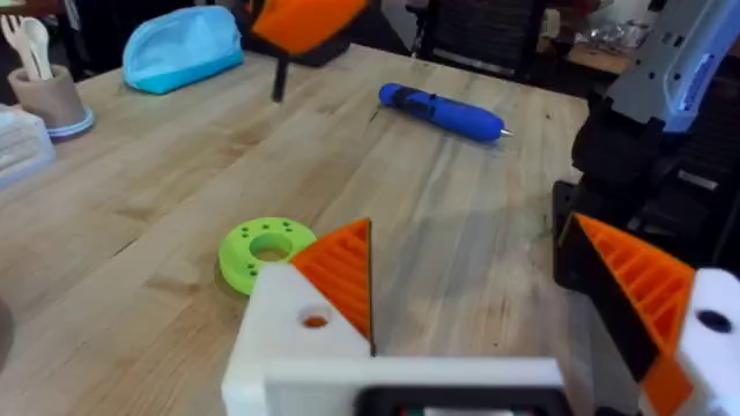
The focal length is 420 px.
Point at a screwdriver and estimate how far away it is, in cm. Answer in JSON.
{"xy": [460, 117], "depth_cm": 62.3}
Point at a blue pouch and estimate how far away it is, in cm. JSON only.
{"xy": [183, 46], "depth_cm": 64.9}
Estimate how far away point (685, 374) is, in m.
0.12
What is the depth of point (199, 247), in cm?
39.1
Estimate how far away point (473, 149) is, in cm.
62.0
